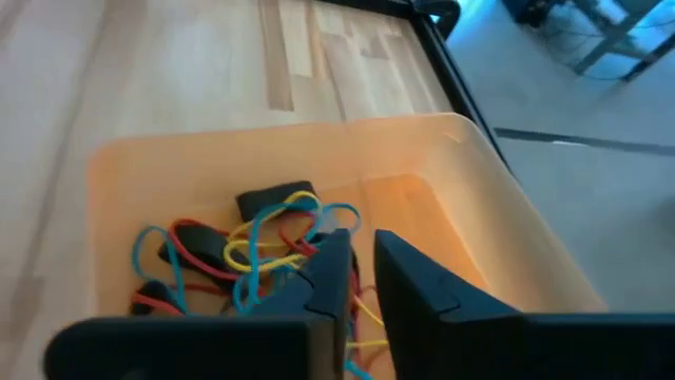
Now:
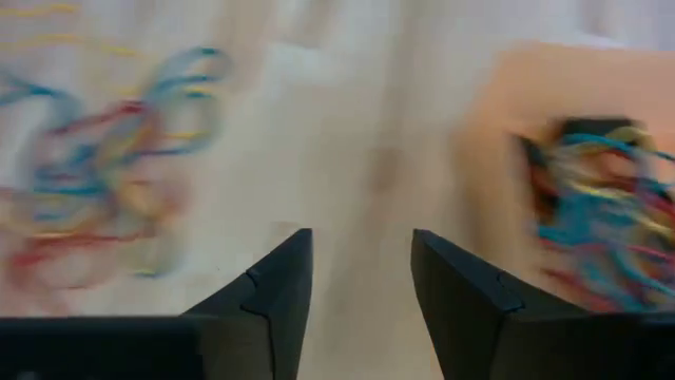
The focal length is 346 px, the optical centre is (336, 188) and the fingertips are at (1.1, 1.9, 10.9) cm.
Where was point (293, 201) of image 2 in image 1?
out of view
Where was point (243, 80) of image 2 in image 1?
out of view
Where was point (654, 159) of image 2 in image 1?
[334, 212]
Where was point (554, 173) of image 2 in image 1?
[225, 258]
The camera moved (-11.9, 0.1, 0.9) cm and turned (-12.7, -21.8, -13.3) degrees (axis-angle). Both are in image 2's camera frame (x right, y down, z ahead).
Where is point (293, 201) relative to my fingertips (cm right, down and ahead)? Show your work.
Same point in image 1: out of view, so can't triangulate
Estimated depth ≈ 21.2 cm
Right of the camera = (x - centre x) * depth / focal length = (293 - 336) * 21.2 / 346 = -2.6 cm
Down from the camera = (y - centre y) * depth / focal length = (201 - 188) * 21.2 / 346 = 0.8 cm
From the fingertips = (right, down, depth) - fingertips = (-2.6, 0.8, 21.2) - (1.1, 1.9, 10.9) = (-3.7, -1.1, 10.3) cm
Between the fingers? no
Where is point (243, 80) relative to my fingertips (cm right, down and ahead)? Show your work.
Same point in image 1: out of view, so can't triangulate
Estimated depth ≈ 23.7 cm
Right of the camera = (x - centre x) * depth / focal length = (243 - 336) * 23.7 / 346 = -6.4 cm
Down from the camera = (y - centre y) * depth / focal length = (80 - 188) * 23.7 / 346 = -7.4 cm
From the fingertips = (right, down, depth) - fingertips = (-6.4, -7.4, 23.7) - (1.1, 1.9, 10.9) = (-7.5, -9.3, 12.8) cm
Between the fingers? no
